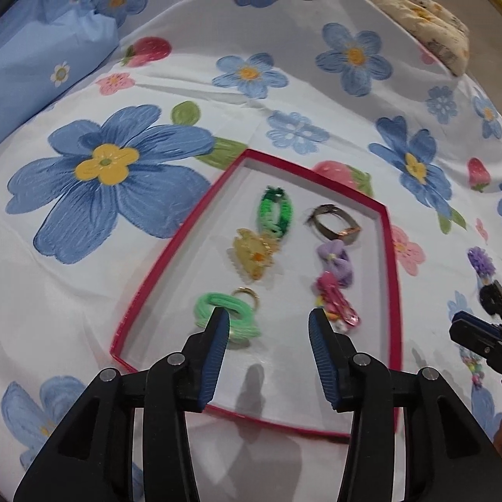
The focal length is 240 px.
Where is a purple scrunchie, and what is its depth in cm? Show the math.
Pixel: (332, 251)
Edge pixels: (328, 242), (345, 287)
Apparent size = √((345 − 328)² + (287 − 242)²) = 48 px
Real size ≈ 5.1 cm
Depth = focal length × real size / apparent size = 240 × 5.1 / 48 = 25.5 cm
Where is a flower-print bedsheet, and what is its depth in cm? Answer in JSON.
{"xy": [78, 201], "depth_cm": 18.7}
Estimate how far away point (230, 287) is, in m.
0.199
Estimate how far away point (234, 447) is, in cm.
10.8
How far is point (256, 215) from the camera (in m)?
0.258
